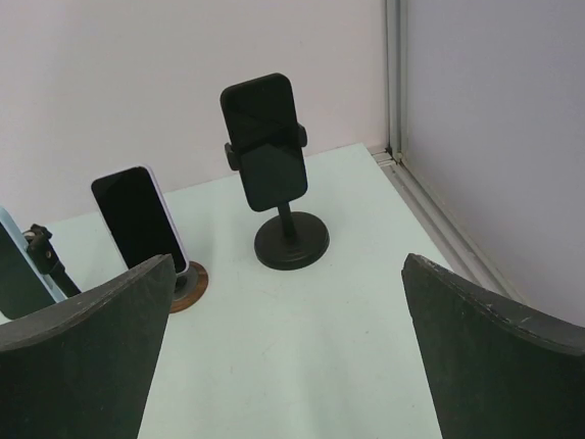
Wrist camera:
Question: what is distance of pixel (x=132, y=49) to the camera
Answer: The image puts pixel (x=132, y=49) at a depth of 23.6 inches.

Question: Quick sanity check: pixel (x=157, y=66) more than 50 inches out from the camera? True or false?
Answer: False

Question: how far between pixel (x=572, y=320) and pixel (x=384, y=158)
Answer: The distance of pixel (x=572, y=320) from pixel (x=384, y=158) is about 16.7 inches.

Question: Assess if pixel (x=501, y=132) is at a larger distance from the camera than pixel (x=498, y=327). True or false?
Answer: True

